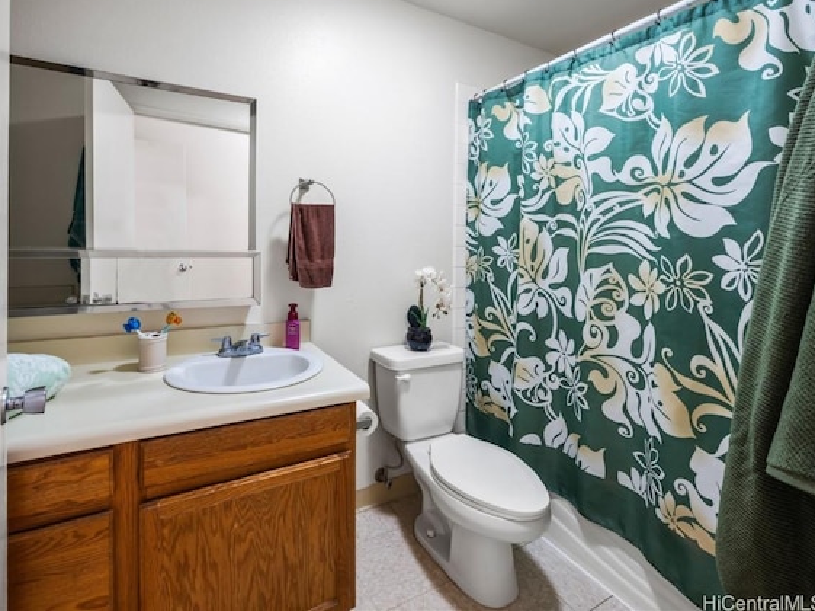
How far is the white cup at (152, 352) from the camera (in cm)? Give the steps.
Edges: (152, 333), (152, 372)
Physical span ≈ 12.6 cm
Span in the image = 372 - 333 = 39 px
Focal length ≈ 390 px
Distance = focal length * physical span / span in the image = 390 * 12.6 / 39 = 126.0 cm
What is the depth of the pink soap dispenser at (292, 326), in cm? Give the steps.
Edges: (292, 302), (292, 349)
Physical span ≈ 18.4 cm
Span in the image = 349 - 302 = 47 px
Distance = focal length * physical span / span in the image = 390 * 18.4 / 47 = 152.7 cm
